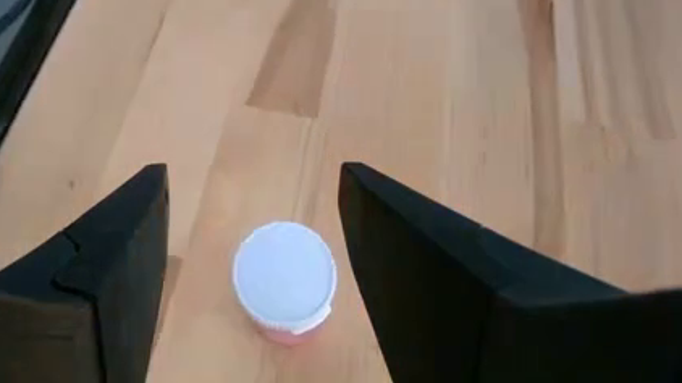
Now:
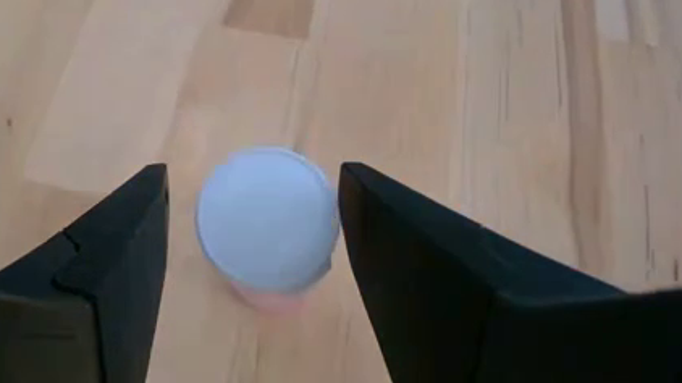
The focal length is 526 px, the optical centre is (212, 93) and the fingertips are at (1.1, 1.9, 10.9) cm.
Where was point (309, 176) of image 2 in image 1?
[319, 248]
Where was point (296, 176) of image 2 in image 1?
[309, 246]
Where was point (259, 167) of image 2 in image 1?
[279, 237]
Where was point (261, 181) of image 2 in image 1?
[280, 248]
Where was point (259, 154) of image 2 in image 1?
[280, 228]
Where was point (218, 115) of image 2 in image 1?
[244, 184]
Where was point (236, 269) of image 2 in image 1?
[260, 311]
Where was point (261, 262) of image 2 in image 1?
[280, 305]
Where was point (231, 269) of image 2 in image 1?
[256, 311]
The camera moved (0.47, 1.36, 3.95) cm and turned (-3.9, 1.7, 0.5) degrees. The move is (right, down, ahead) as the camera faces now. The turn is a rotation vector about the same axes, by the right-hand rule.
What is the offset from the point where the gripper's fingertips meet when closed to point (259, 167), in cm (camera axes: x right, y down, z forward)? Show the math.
Same point in image 1: (279, 237)
Lens distortion: small
With the camera's turn undone = (279, 237) rotated by (3.9, -1.7, -0.5) degrees = (263, 198)
Parallax in y = 198 - 167 = 31 px
Pixels from centre = 198 - 93 = 105 px
Depth = (focal length * move down - pixels from centre * move ahead) / parallax = (526 * 1.36 - 105 * 3.95) / 31 = (715.36 - 414.75) / 31 = 300.61 / 31 = 9.7 cm
Right of the camera = (x - centre x) * depth / focal length = (259 - 212) * 9.7 / 526 = 0.9 cm
Down from the camera = (y - centre y) * depth / focal length = (167 - 93) * 9.7 / 526 = 1.4 cm
From the fingertips = (right, down, depth) - fingertips = (0.9, 1.4, 9.7) - (1.1, 1.9, 10.9) = (-0.2, -0.5, -1.2) cm
Would the fingertips close on that exact spot? yes
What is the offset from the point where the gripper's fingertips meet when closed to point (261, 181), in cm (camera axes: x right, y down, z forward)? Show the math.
Same point in image 1: (280, 248)
Lens distortion: small
With the camera's turn undone = (280, 248) rotated by (3.9, -1.7, -0.5) degrees = (264, 209)
Parallax in y = 209 - 181 = 28 px
Pixels from centre = 209 - 93 = 116 px
Depth = (focal length * move down - pixels from centre * move ahead) / parallax = (526 * 1.36 - 116 * 3.95) / 28 = (715.36 - 458.2) / 28 = 257.16 / 28 = 9.2 cm
Right of the camera = (x - centre x) * depth / focal length = (261 - 212) * 9.2 / 526 = 0.9 cm
Down from the camera = (y - centre y) * depth / focal length = (181 - 93) * 9.2 / 526 = 1.5 cm
From the fingertips = (right, down, depth) - fingertips = (0.9, 1.5, 9.2) - (1.1, 1.9, 10.9) = (-0.2, -0.4, -1.7) cm
Would the fingertips close on that exact spot? yes
